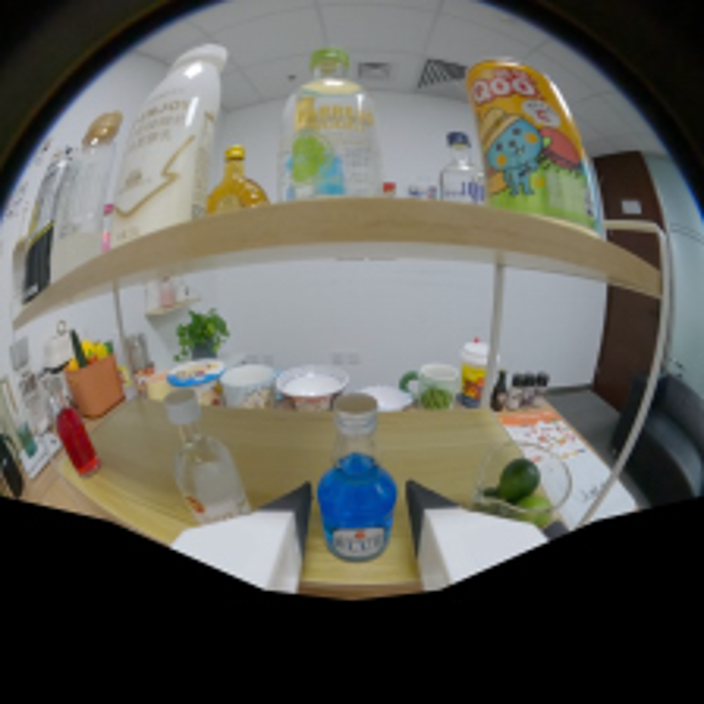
> Verify: the cup near <435, 381> has smaller depth from the camera than the small blue bottle near <356, 507>.
no
> What's the depth of point <287, 350> in this frame, in centimetres? A rough figure will do. Tell me briefly.
I'd estimate 205 centimetres.
> In this picture, how far from the camera is the wooden shelf near <363, 227>, in centimetres? A rough figure will do. Tell me briefly.
Maybe 6 centimetres.
> Find the distance between the wooden counter near <284, 447> and the camera. In centimetres, please. A rough figure will do. Tell me briefly.
It's about 23 centimetres away.
> how far between the wooden shelf near <363, 227> and point <259, 196>
In centimetres, please. A rough figure will do. Tell me briefly.
I'd say 17 centimetres.
> What's the distance to point <454, 356> from the camera position, in centimetres? A rough figure will do. Tell me briefly.
About 201 centimetres.
> Could you check which is nearer to the camera, point <224, 246> or point <359, 372>? Tell me briefly.
Looks like point <224, 246>.
> How long would a straight line from point <224, 246> to the cup near <435, 381> be, in centimetres? A rough figure will do. Tell me briefly.
Estimated: 53 centimetres.
